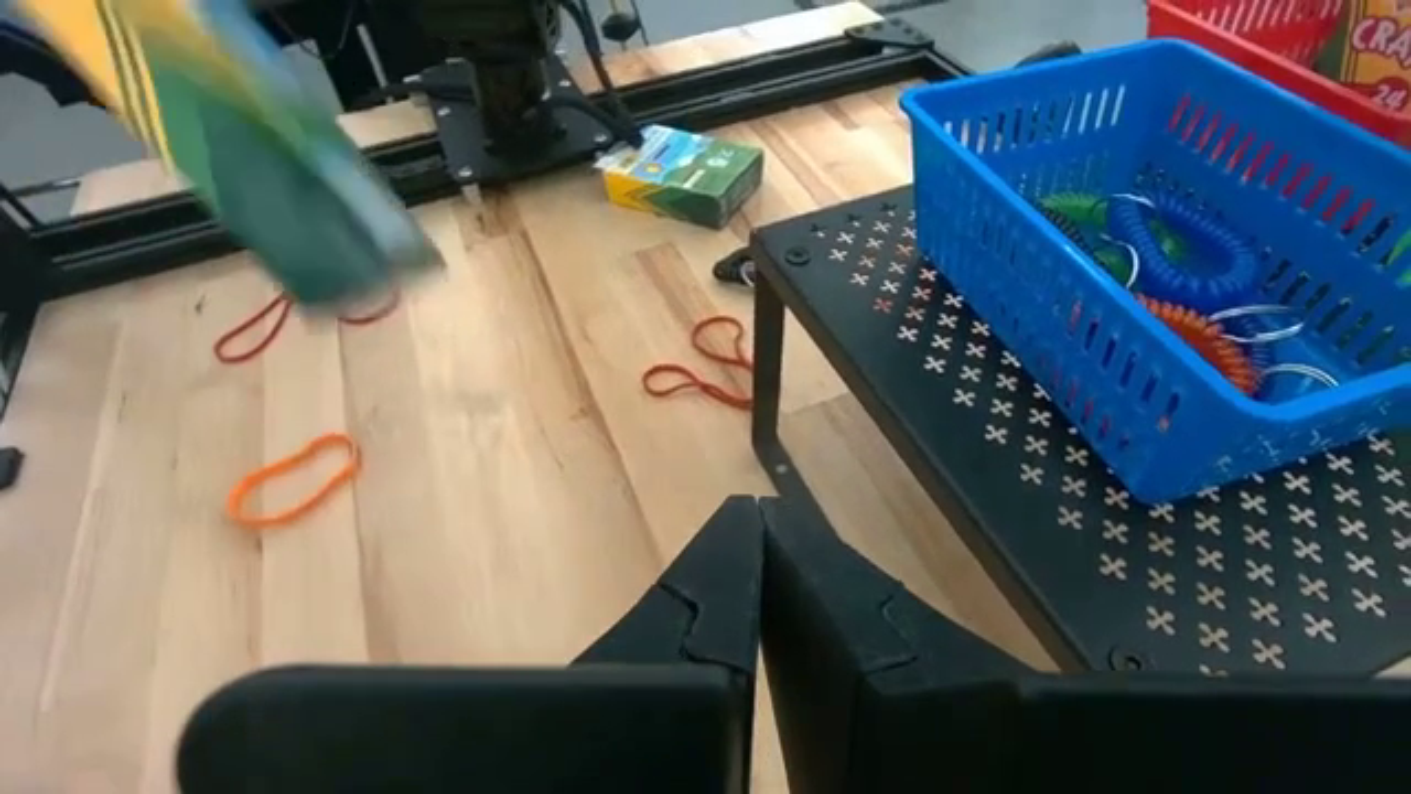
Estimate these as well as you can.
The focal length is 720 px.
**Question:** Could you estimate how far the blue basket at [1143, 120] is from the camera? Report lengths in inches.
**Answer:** That's 10.3 inches.

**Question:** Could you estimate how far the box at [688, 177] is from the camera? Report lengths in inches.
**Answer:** That's 20.1 inches.

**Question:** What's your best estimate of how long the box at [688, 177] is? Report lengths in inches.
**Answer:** Probably 4.6 inches.

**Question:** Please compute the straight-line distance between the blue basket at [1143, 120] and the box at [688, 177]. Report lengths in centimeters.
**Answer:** approx 30.8 centimeters

